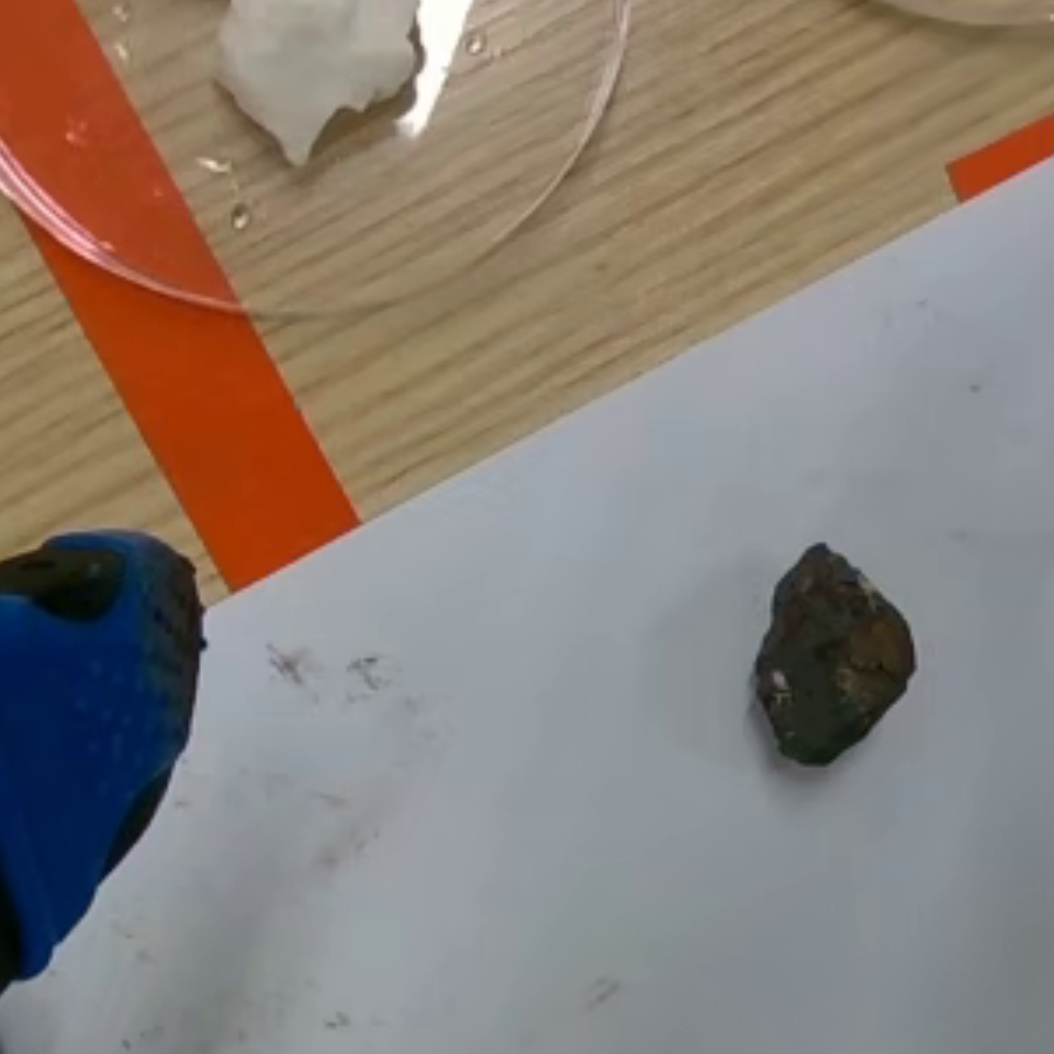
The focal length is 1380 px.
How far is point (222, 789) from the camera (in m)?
0.189
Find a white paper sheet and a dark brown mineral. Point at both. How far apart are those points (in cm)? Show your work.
White paper sheet: pixel (516, 1052), depth: about 19.6 cm
Dark brown mineral: pixel (835, 663), depth: about 17.9 cm
Offset in the image plane: about 7.1 cm
Depth offset = 19.6 - 17.9 = 1.7 cm
Straight-line distance = sqrt(offset in the image plane^2 + depth offset^2) = sqrt(7.1^2 + 1.7^2) = 7.3 cm
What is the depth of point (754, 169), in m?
0.194
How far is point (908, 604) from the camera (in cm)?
20.0
